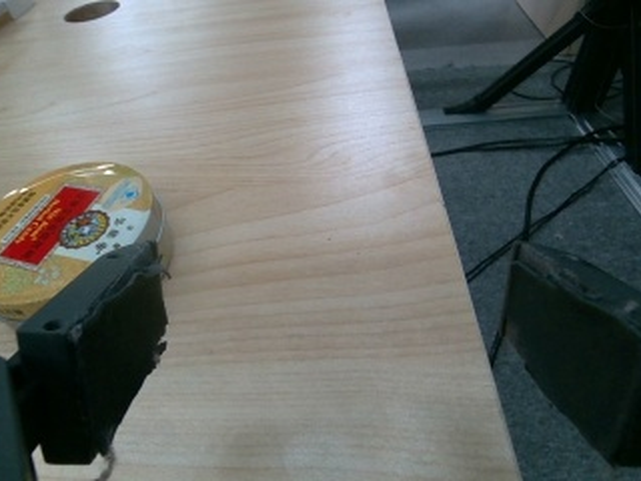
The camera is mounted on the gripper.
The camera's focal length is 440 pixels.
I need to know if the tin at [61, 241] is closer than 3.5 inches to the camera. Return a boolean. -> false
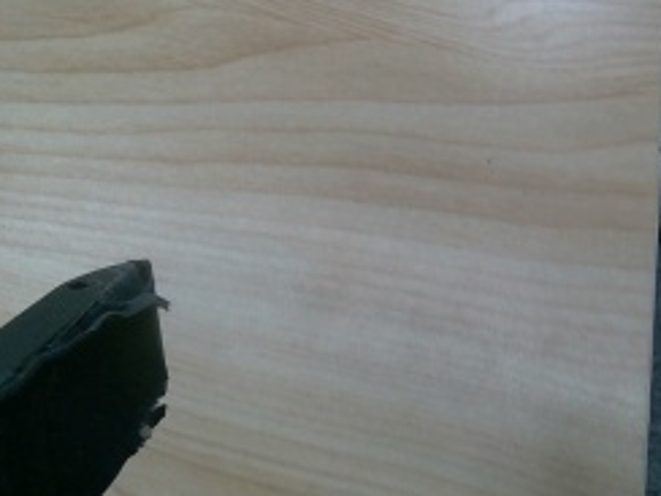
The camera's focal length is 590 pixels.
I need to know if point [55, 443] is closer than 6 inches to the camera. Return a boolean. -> true
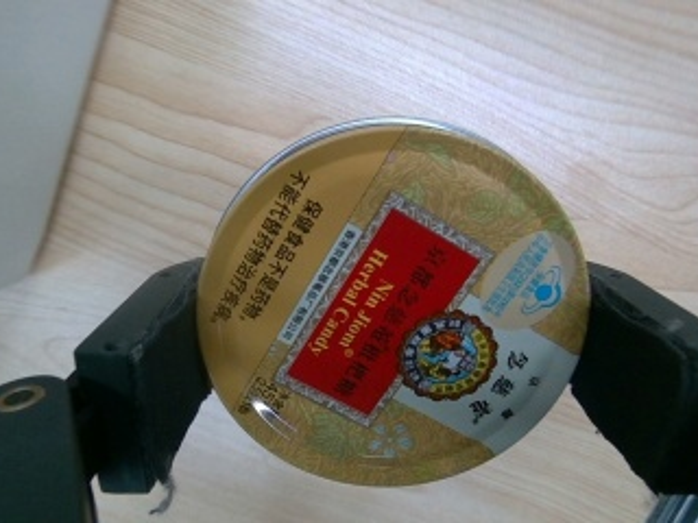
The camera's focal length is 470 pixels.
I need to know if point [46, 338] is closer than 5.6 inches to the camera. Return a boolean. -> false
